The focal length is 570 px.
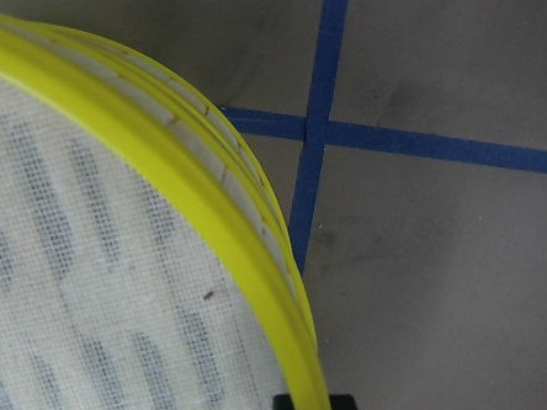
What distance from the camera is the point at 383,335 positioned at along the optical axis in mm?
267

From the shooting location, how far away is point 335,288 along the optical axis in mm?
259

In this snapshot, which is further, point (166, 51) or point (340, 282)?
point (340, 282)

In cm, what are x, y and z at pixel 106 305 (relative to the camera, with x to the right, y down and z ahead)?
(-4.6, 2.8, 15.8)

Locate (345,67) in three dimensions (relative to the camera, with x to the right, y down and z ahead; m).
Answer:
(0.030, -0.057, 0.236)

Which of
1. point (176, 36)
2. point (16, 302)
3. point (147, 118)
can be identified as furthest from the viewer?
point (176, 36)

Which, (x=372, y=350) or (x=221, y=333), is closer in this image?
(x=221, y=333)

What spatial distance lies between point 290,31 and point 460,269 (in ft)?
0.430

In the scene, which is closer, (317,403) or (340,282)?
(317,403)

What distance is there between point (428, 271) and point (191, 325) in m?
0.139

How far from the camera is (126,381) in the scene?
16.3 cm

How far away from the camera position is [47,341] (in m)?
0.160

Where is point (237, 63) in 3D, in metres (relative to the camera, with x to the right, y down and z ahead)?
(-0.015, -0.057, 0.232)

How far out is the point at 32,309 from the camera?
0.516ft

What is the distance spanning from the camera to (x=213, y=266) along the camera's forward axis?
0.507ft

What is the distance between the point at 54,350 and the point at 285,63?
14.0 cm

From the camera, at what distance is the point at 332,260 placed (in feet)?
0.840

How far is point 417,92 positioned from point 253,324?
5.27 inches

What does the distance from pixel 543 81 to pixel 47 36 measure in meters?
0.204

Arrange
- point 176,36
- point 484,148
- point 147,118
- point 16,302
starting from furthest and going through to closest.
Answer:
point 484,148, point 176,36, point 16,302, point 147,118

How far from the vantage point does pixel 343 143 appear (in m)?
0.244

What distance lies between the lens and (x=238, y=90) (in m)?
0.235
